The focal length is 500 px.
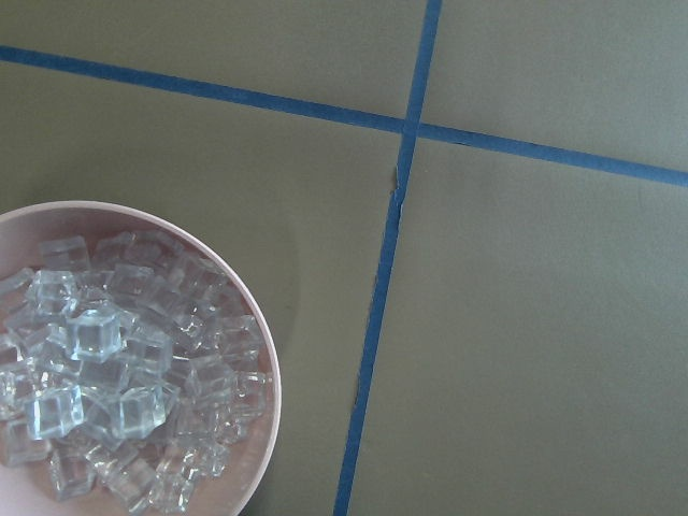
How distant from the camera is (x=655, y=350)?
1.198 feet

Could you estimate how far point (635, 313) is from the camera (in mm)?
363

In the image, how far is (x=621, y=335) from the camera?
0.364 m

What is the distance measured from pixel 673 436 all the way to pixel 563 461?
0.085m

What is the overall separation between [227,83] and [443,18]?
6.15 inches

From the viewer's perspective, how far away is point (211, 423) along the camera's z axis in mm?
306

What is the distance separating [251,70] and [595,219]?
265mm

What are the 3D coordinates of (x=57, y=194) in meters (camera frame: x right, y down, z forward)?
(-0.199, -0.043, 0.343)

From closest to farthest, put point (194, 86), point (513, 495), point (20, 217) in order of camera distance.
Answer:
1. point (20, 217)
2. point (194, 86)
3. point (513, 495)

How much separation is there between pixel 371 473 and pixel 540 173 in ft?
0.816

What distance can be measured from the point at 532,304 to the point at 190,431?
0.813ft

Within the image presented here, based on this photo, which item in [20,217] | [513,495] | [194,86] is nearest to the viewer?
[20,217]

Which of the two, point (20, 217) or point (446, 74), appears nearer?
point (20, 217)

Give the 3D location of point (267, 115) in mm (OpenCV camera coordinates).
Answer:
(-54, -98, 345)

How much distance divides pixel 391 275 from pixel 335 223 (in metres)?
0.055

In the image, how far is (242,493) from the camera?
0.879ft

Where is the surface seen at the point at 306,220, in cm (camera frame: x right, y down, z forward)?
(-2.7, -2.5, 35.0)

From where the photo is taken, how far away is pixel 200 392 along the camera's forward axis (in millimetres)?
301

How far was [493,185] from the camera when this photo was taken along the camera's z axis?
0.353 meters

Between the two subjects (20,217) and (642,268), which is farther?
(642,268)

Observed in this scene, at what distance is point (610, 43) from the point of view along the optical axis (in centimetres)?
35.0

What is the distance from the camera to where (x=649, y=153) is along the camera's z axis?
0.356 m
